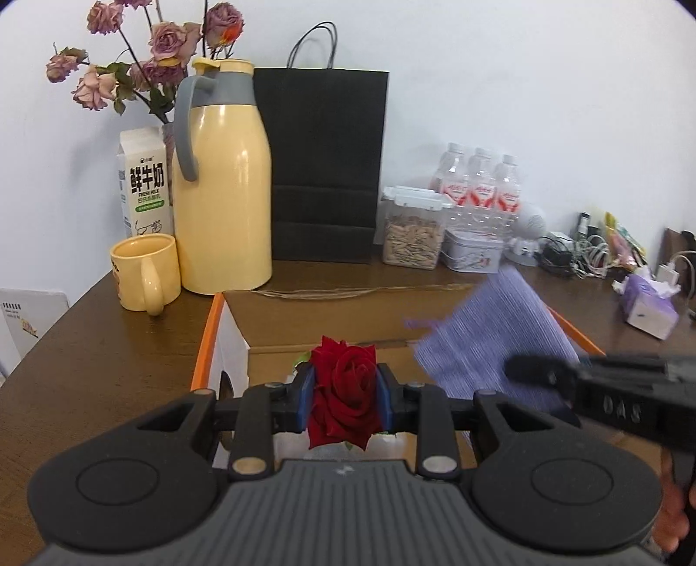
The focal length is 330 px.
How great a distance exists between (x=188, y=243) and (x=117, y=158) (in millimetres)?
229

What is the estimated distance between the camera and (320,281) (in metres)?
0.49

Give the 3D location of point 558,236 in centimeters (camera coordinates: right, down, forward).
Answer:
(49.2, -12.7, 62.7)

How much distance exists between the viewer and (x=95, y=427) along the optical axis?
0.20 meters

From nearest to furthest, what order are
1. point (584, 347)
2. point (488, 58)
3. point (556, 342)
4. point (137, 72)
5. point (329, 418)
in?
point (329, 418), point (556, 342), point (584, 347), point (137, 72), point (488, 58)

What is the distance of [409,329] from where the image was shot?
1.136 feet

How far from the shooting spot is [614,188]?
0.63 metres

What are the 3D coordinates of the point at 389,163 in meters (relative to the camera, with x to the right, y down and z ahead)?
(0.086, -0.250, 0.600)

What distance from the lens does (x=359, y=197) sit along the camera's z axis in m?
0.51

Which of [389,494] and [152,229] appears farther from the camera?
[152,229]

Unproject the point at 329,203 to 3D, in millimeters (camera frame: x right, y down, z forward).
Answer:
(-25, -143, 516)

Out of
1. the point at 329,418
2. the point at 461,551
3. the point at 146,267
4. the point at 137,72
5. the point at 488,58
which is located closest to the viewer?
the point at 461,551

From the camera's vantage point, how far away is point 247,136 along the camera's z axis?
1.173ft

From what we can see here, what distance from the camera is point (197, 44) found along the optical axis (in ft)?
1.15

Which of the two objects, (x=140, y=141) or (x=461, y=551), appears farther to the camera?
(x=140, y=141)

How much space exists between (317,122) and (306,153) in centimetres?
5.5

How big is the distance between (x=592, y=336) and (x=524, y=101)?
19.93 inches

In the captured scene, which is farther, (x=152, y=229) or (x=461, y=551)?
(x=152, y=229)

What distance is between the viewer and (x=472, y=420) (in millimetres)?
90

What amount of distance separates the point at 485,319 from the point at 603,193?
0.80 meters

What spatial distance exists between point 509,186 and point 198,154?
578mm

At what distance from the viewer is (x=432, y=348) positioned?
0.684ft

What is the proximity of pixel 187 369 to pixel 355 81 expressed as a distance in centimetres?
45.9
